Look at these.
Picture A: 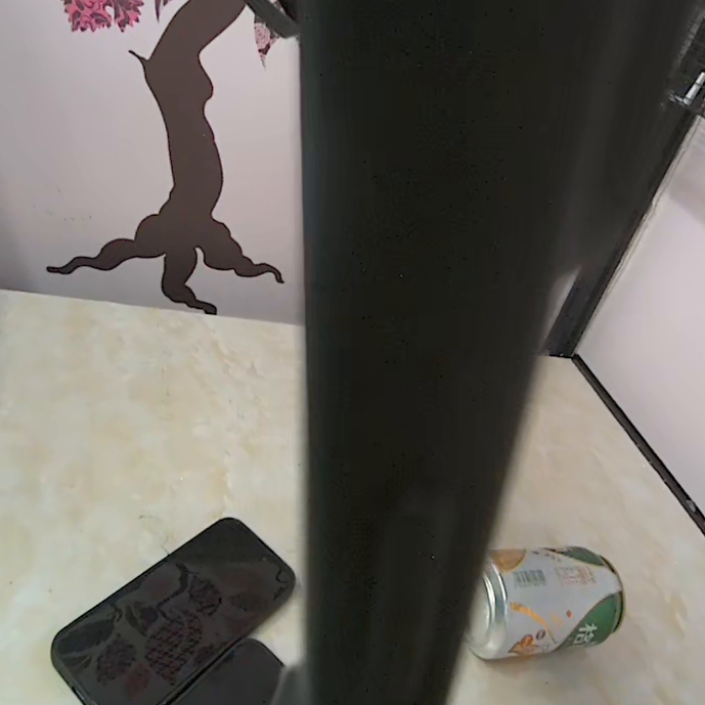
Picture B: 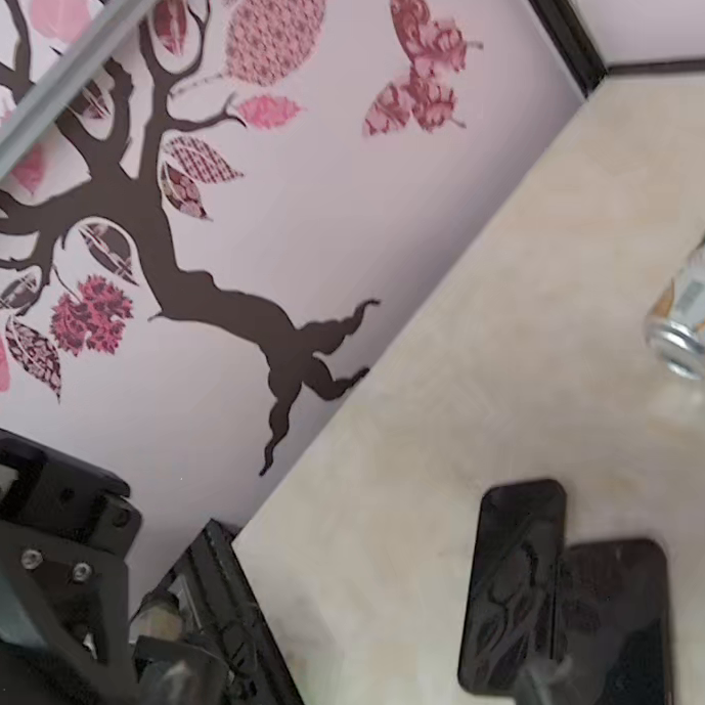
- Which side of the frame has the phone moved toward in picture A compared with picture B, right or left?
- Left
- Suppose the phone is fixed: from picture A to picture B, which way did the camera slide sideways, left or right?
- Left
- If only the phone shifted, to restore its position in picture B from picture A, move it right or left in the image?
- Right
